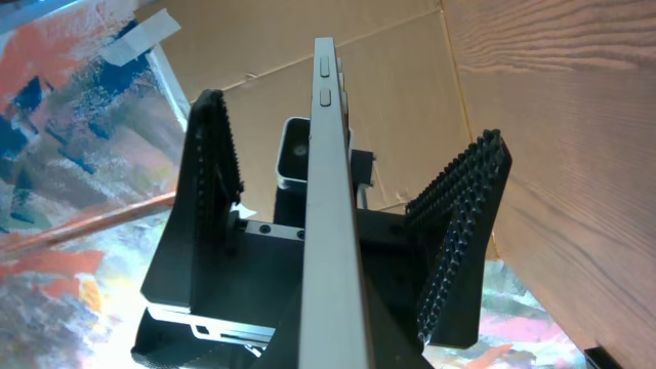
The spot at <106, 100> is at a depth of 72.2 cm.
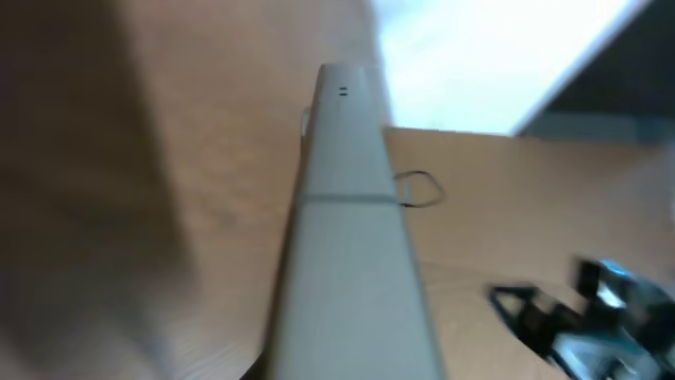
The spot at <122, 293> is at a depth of 13.8 cm.
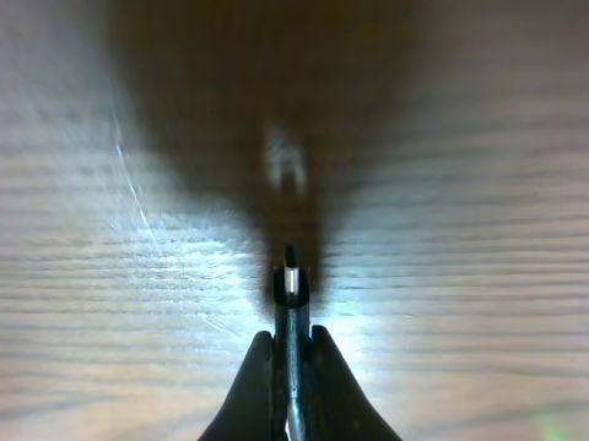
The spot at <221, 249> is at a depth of 8.5 cm.
